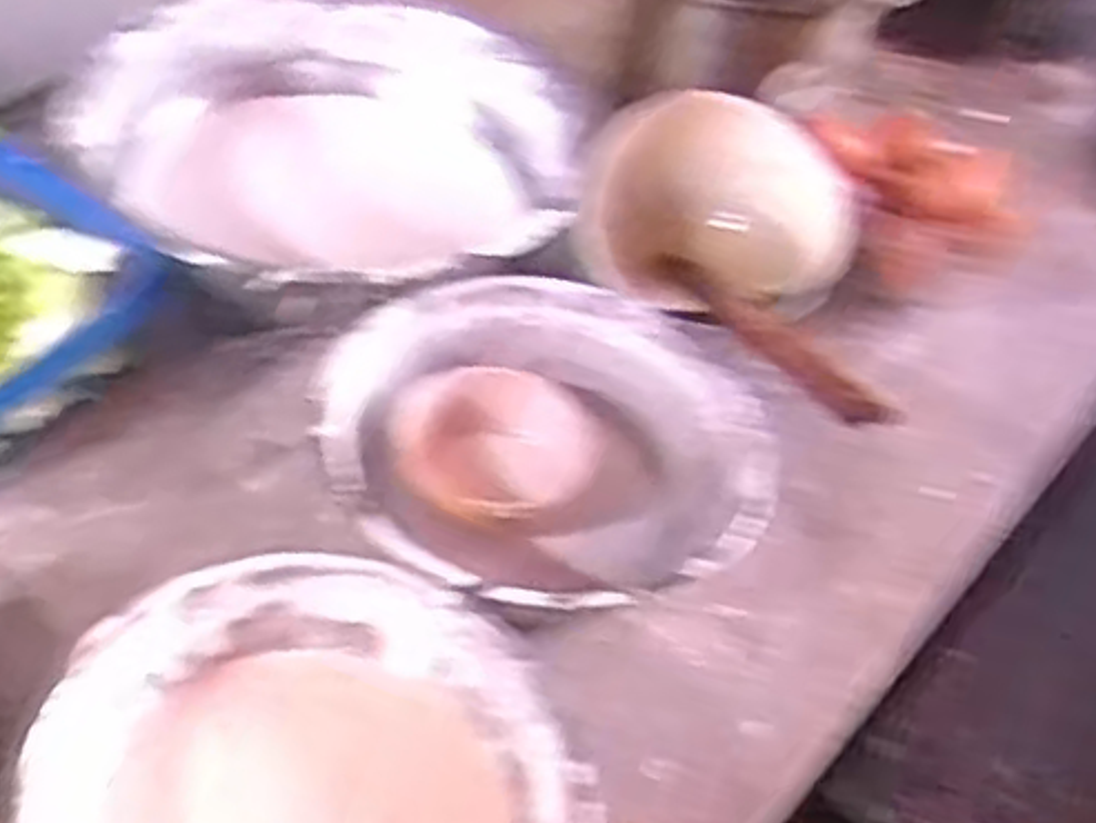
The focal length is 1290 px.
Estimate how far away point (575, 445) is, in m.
0.733
